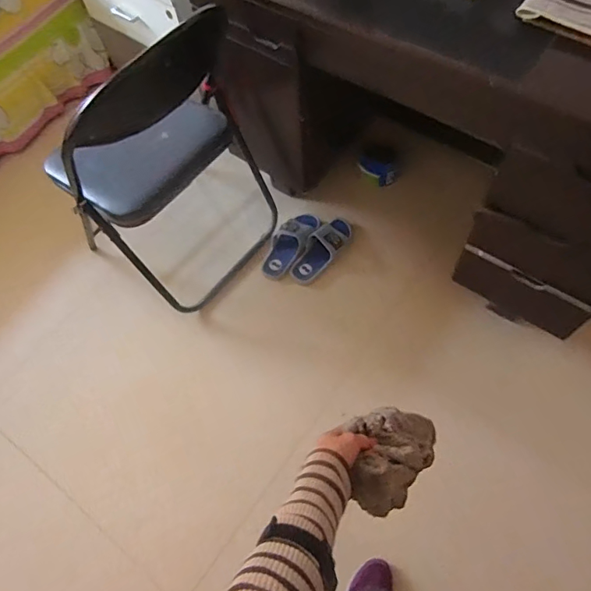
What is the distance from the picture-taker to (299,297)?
142.2cm

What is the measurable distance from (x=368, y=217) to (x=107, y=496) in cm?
111.0

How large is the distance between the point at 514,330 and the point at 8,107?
181.0 cm

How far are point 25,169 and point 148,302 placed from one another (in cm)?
88.6

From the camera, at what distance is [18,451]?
4.146 ft

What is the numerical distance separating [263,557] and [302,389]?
98.3 cm

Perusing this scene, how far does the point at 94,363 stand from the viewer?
4.561 feet

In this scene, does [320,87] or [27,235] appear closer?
[320,87]

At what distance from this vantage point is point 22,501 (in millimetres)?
1227

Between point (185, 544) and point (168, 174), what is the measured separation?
2.969 feet

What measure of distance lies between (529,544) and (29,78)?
2.145 metres

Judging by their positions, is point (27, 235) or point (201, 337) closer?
point (201, 337)

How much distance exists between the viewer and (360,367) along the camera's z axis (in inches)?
55.12

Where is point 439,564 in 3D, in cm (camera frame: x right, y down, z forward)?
(38.6, 72.2, 125.2)

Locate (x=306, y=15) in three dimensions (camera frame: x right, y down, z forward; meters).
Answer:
(0.021, -0.519, 0.866)

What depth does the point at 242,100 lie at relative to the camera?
1.270 meters

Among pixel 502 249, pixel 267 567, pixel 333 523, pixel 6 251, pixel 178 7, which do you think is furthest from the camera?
pixel 6 251

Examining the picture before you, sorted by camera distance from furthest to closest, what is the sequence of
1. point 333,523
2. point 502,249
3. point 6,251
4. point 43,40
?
point 6,251 > point 43,40 > point 502,249 > point 333,523

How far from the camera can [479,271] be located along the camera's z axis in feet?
3.781

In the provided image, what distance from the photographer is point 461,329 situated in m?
1.365

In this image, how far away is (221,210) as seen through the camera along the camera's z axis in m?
1.703

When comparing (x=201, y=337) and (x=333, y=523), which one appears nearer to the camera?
(x=333, y=523)

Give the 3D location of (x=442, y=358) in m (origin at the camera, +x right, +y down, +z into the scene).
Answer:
(0.434, 0.185, 1.378)
